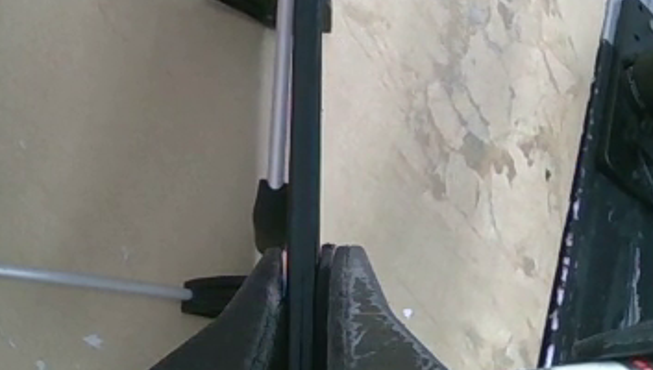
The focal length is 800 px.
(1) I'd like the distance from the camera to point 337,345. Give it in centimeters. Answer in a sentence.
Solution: In this image, the depth of point 337,345 is roughly 9.7 centimeters.
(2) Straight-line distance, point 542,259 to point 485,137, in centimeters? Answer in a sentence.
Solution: The estimated distance from point 485,137 to point 542,259 is 8.3 centimeters.
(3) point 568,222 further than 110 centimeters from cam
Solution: Nope.
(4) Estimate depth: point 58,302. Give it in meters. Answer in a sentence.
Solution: Looking through the camera, point 58,302 is about 0.307 meters away.
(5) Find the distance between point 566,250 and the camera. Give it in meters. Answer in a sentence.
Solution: Seen from the camera, point 566,250 lies at a depth of 0.507 meters.
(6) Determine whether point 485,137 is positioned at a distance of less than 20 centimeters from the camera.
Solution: Nope.
